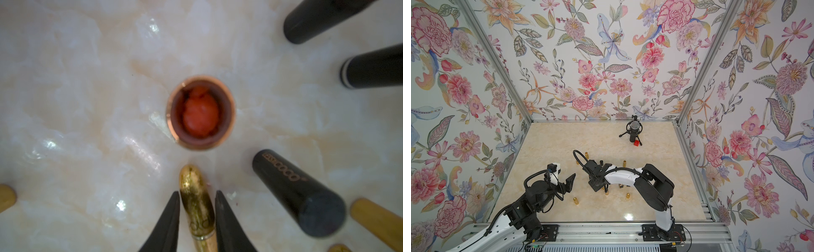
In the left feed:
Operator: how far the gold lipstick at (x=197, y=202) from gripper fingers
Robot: 9 millimeters
